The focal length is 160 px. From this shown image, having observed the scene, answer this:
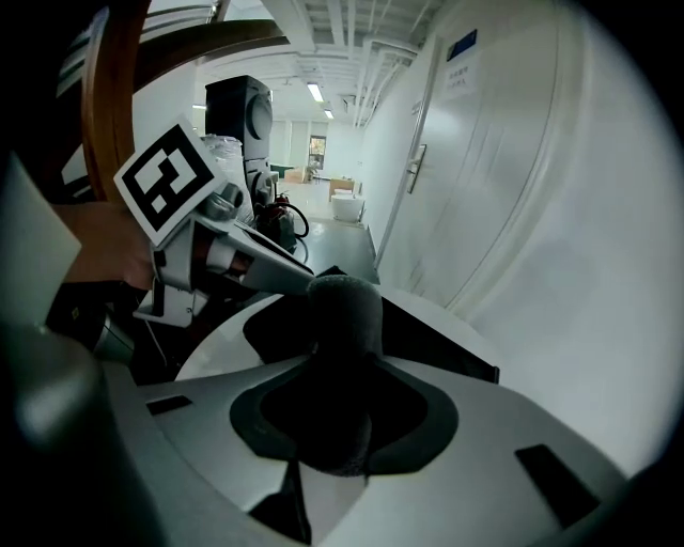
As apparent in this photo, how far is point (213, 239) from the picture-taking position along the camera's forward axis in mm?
95

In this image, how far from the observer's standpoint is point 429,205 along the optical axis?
30.36 inches

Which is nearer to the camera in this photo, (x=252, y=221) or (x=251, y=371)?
(x=251, y=371)

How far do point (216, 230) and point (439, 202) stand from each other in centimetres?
85.3

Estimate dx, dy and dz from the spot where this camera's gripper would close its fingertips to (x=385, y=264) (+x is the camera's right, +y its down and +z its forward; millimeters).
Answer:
(370, -152, 1338)

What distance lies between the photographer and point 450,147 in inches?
22.12

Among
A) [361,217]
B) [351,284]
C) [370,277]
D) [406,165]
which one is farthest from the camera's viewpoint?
[361,217]

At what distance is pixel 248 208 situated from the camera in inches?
43.86

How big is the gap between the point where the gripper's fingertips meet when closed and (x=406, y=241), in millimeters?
1047

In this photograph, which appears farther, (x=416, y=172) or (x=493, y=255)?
(x=416, y=172)

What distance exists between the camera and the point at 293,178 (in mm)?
5312

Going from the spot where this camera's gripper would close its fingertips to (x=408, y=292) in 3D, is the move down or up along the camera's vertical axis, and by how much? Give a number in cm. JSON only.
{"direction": "down", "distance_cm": 4.6}

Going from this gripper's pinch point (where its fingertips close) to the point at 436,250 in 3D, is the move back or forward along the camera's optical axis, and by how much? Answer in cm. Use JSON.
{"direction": "forward", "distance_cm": 57.3}

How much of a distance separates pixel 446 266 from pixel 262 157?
211.7 cm

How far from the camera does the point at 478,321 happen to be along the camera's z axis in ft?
1.292

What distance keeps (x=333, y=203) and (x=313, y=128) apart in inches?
164.69

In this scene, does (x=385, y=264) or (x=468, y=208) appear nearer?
(x=468, y=208)

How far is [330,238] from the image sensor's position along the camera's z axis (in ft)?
7.940

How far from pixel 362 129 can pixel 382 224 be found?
520.3cm

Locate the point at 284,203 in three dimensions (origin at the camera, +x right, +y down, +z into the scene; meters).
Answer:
(-0.607, -0.719, 1.476)

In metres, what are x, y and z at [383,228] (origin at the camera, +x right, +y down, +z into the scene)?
(0.406, -0.510, 1.675)

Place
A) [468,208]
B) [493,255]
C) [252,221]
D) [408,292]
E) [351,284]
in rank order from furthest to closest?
[252,221] > [408,292] > [468,208] > [493,255] > [351,284]

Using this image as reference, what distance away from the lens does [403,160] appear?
1.179 m

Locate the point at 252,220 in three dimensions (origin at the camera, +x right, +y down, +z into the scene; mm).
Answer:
(-785, -463, 1215)

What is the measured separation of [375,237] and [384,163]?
1.026m

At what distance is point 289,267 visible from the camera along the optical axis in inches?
5.47

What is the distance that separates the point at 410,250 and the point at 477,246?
1.671 feet
